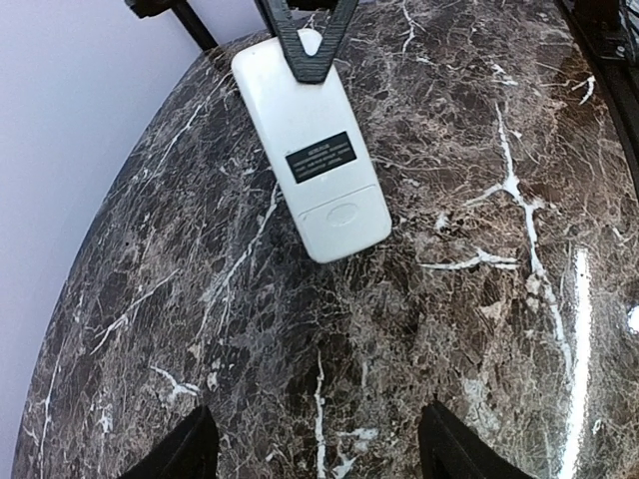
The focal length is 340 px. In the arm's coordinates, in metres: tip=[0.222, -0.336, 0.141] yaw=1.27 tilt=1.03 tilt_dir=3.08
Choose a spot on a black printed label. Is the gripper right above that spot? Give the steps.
Black printed label: pixel (329, 154)
Going straight down, the gripper lands at: (395, 425)
Gap right in the image ≈ 0.000 m
Gap up in the image ≈ 0.135 m
Image right, in the arm's axes = (cos(yaw), sin(yaw)) = (cos(1.27), sin(1.27)) = (0.296, 0.955)
Image up, in the arm's axes = (-sin(yaw), cos(yaw)) = (-0.955, 0.296)
Move = gap right * image right + gap up * image up = 0.000 * (0.296, 0.955) + 0.135 * (-0.955, 0.296) = (-0.129, 0.040) m
New position = tip + move = (0.222, -0.336) + (-0.129, 0.040) = (0.093, -0.296) m
Distance to move = sqrt((-0.129)^2 + 0.040^2) = 0.135 m
Lined up (within 0.02 m)? 0.135 >= 0.02, so no
